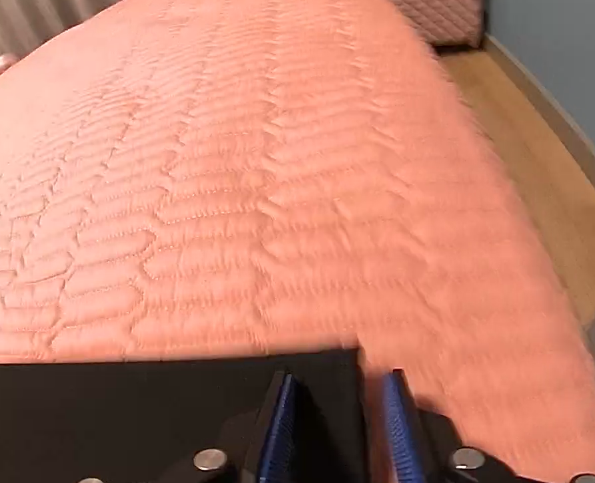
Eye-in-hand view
**Question:** Is the pants seen at (40, 429) less than 6.7 centimetres away from where the picture was taken?
**Answer:** No.

**Question:** Give me the range from the camera to the spot at (478, 297).
**Answer:** Depth: 15.7 centimetres.

**Question:** Tell me the distance from the viewpoint to the spot at (550, 78).
**Answer:** Depth: 82.7 centimetres.

**Question:** Compute the depth of the spot at (478, 285) in camera coordinates.
**Answer:** It's about 16.0 centimetres away.

**Question:** I'd like the distance from the camera to the spot at (48, 300).
**Answer:** The camera is 22.7 centimetres from the spot at (48, 300).

**Question:** camera to the spot at (63, 316) distance pls
**Answer:** Roughly 21.3 centimetres.

